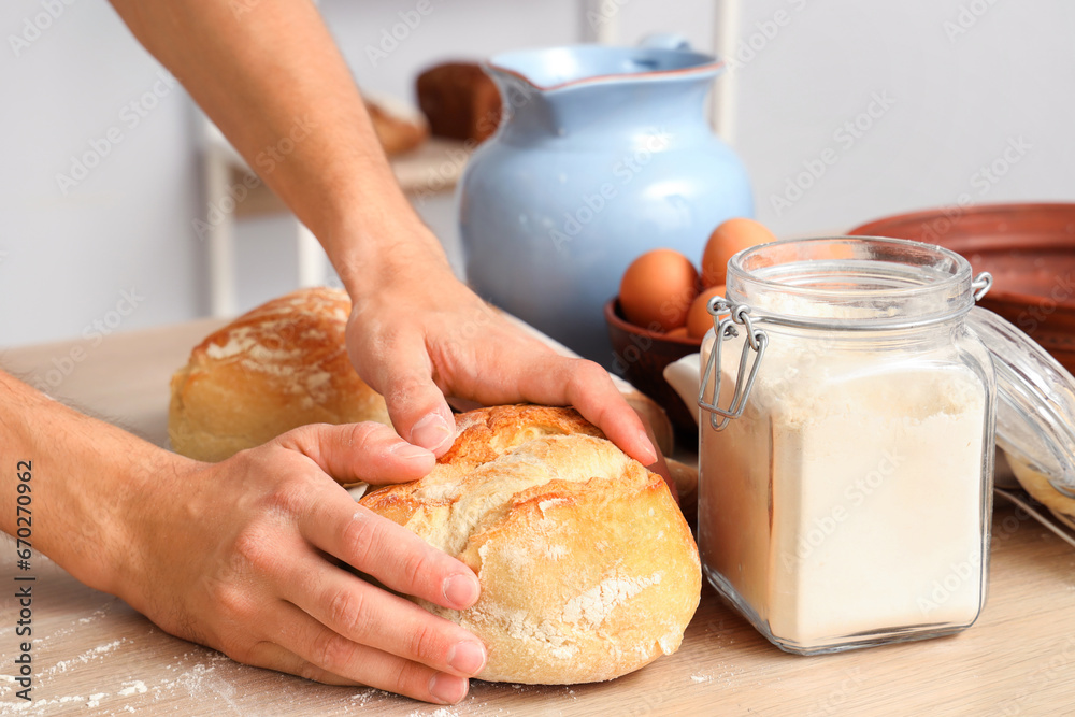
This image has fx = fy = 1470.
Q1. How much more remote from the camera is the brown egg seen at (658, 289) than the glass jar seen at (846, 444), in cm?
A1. 20.4

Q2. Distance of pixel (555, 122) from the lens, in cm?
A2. 86.7

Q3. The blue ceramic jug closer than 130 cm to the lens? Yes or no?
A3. yes

